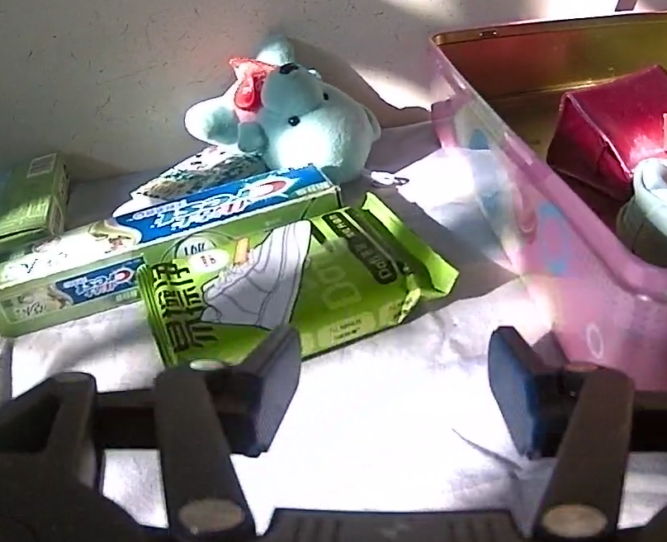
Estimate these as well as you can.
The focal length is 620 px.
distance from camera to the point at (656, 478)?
17.7cm
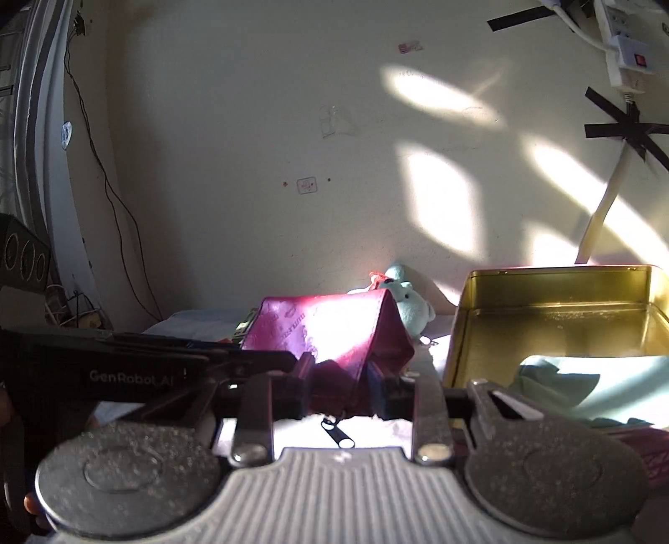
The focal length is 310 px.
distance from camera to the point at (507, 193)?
34.7cm
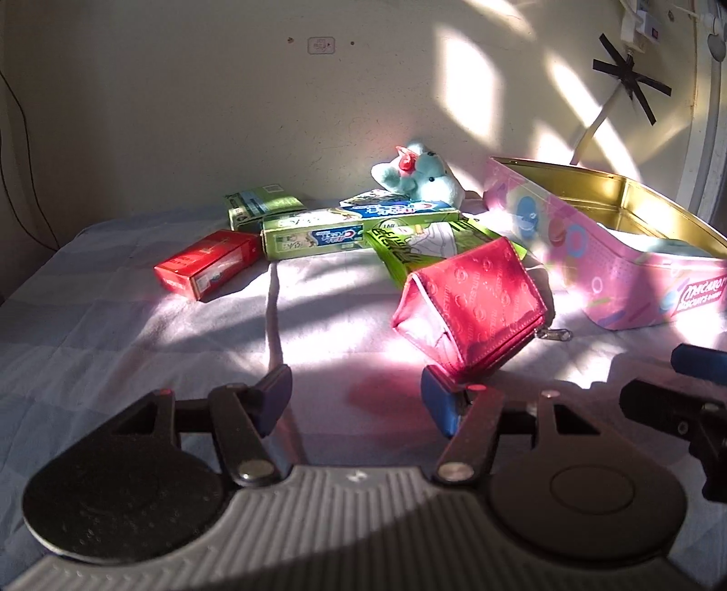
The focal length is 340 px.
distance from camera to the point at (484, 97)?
38.0cm
